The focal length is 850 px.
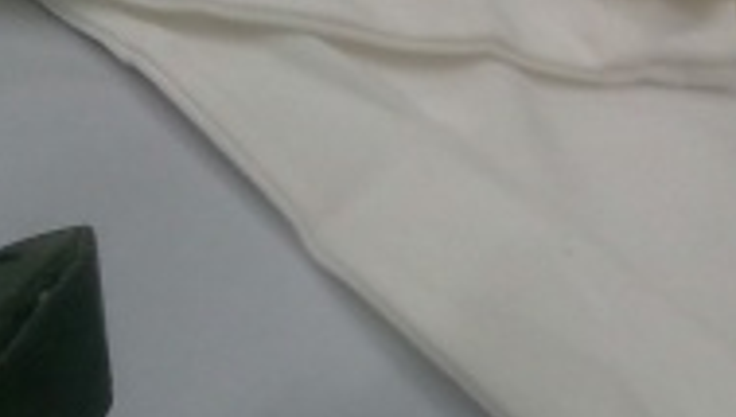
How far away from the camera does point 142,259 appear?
0.512 feet

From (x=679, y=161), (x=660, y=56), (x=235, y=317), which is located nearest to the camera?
(x=235, y=317)

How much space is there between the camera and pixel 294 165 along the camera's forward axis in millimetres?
173

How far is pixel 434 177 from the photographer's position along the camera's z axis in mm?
178

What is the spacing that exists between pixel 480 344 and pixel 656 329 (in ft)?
0.123

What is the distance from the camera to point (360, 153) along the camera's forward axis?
179 millimetres

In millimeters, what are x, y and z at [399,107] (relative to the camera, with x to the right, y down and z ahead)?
(7, -23, 191)

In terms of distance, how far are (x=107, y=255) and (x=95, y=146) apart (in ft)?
0.091

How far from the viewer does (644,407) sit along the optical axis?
0.495ft

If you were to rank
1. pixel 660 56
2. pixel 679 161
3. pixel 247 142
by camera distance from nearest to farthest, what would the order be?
pixel 247 142 → pixel 679 161 → pixel 660 56

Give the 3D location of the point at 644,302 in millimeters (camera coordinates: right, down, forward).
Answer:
(55, 18, 167)

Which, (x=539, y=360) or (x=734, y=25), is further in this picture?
(x=734, y=25)

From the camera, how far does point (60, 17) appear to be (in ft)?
0.632

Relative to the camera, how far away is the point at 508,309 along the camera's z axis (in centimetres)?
15.8

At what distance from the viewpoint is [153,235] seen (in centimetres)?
15.9

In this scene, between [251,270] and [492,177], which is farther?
[492,177]

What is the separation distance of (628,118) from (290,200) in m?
0.089

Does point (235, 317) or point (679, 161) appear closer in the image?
point (235, 317)

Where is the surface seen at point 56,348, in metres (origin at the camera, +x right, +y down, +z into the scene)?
(-0.030, 0.013, 0.081)

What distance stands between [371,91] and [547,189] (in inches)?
1.77

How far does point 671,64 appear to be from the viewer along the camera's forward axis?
8.75 inches

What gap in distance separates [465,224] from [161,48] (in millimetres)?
78

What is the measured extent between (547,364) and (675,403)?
2.5 centimetres
